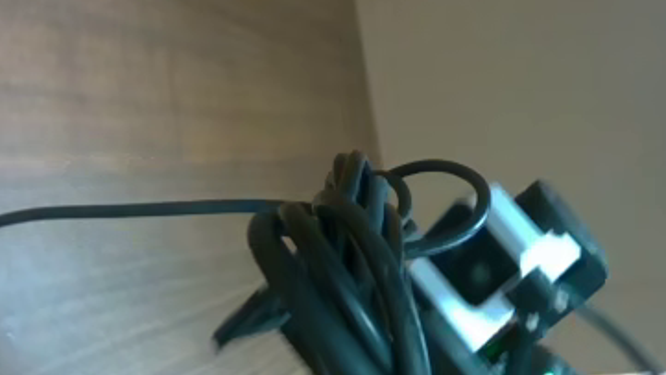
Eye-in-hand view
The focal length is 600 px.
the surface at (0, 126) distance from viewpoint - 38.3 centimetres
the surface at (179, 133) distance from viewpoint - 52.6 centimetres
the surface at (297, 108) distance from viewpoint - 72.5 centimetres
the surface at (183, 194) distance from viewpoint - 51.8 centimetres
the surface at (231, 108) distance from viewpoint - 60.3 centimetres
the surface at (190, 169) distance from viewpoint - 53.3 centimetres
